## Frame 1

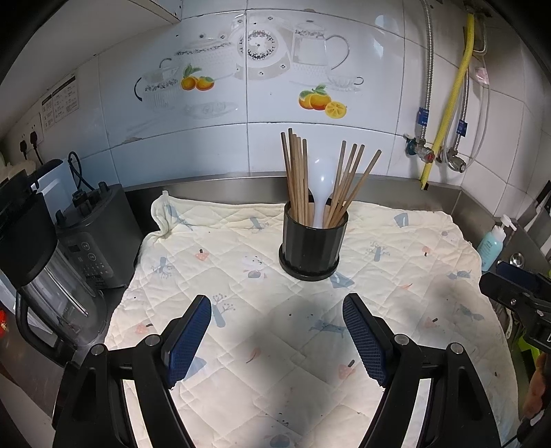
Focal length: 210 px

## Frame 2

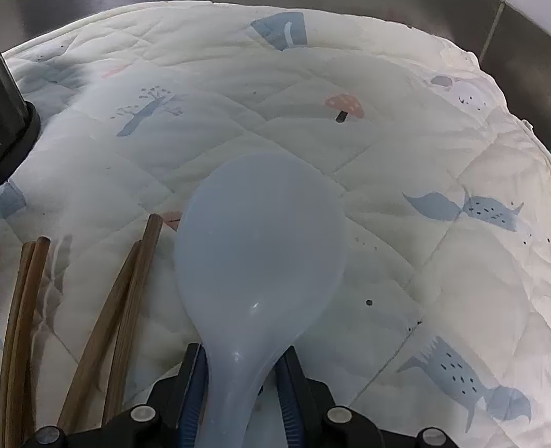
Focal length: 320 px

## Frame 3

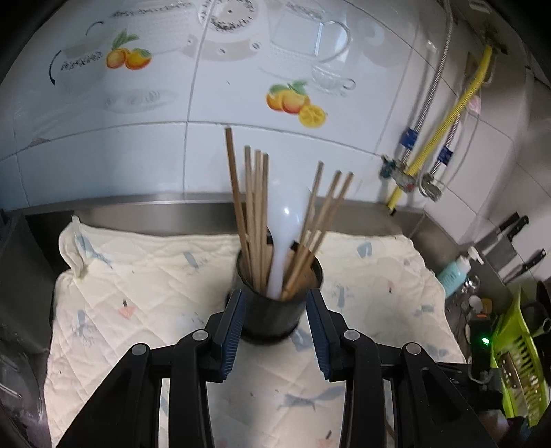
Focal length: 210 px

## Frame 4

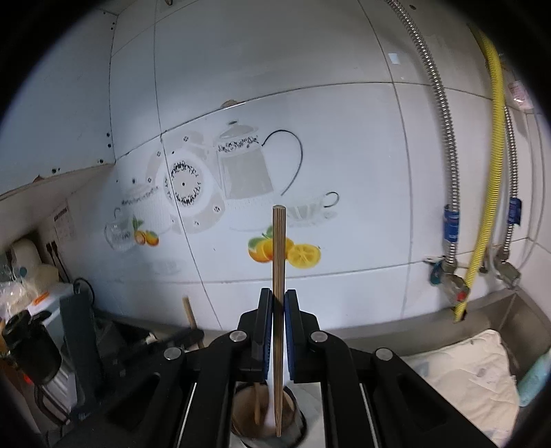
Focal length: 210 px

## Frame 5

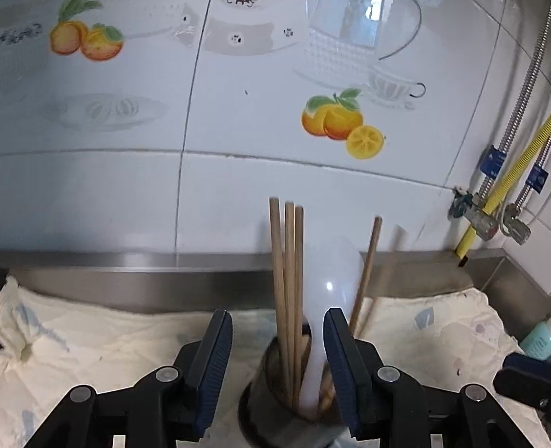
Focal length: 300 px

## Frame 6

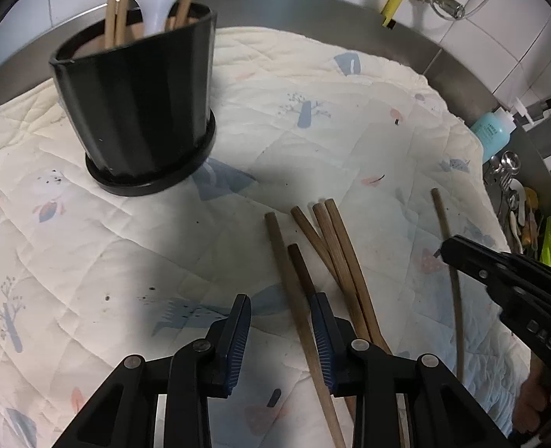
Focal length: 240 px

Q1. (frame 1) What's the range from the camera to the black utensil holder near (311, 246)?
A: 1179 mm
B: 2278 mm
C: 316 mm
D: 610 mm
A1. C

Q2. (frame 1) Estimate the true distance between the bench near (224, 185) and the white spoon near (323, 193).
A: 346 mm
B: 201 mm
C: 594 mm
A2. B

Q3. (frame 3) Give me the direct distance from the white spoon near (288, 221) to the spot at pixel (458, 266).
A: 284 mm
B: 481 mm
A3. B

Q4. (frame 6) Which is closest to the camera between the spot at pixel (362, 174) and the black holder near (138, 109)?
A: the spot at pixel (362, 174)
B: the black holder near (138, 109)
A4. B

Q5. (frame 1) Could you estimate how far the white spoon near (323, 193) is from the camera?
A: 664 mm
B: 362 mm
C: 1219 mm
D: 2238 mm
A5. B

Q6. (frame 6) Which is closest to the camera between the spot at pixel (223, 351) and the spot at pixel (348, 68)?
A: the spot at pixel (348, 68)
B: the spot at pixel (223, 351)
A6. B

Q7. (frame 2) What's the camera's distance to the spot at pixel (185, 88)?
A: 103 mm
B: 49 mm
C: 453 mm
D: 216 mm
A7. D

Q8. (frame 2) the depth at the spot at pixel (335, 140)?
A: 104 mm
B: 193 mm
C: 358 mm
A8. B

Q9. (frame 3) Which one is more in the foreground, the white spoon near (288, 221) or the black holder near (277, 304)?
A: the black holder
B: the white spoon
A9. A

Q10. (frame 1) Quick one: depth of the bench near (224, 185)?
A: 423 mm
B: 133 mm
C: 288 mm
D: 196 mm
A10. A

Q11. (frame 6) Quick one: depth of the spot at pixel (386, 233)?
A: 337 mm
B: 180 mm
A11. B

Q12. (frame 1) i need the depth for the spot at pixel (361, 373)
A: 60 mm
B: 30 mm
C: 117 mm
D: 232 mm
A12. D

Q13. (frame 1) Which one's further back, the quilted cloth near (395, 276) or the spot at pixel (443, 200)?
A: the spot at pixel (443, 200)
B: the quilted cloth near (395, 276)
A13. A

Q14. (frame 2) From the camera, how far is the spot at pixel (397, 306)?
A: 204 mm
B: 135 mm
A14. B

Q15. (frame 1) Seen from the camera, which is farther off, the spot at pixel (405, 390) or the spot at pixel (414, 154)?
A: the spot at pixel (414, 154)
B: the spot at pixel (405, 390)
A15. A

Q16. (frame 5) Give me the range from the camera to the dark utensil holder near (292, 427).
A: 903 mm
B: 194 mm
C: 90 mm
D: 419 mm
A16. B

